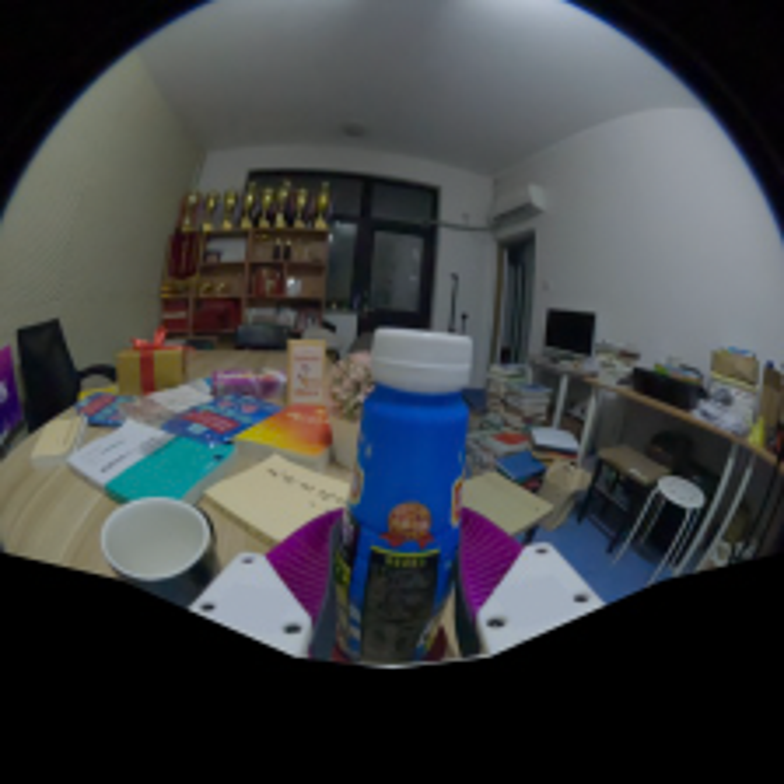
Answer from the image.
**Question:** What's the 3D distance the object at [155, 540] to the white cap at [421, 358], in centimetres? A rough figure will do.
**Answer:** 20 centimetres

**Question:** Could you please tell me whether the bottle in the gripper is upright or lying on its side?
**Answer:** The bottle is upright.

**Question:** What's the overall length of the white cap at [421, 358], in centimetres? A rough figure will do.
**Answer:** 3 centimetres

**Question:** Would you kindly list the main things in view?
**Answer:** In view are a bottle held by the gripper, a cup, books and papers on a table, a gift box with a red ribbon, a shelf with trophies on top, a monitor, stools and an air conditioner.

**Question:** Can you estimate how wide the white cap at [421, 358] actually is, in centimetres? A rough figure will do.
**Answer:** 2 centimetres

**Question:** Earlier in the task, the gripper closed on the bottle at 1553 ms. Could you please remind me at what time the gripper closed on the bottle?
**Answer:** At 1553 ms.

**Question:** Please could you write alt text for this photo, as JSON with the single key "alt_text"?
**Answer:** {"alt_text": "Fisheye view of a gripper holding a blue bottle with a white lid over a cluttered table in an office with a trophy shelf."}

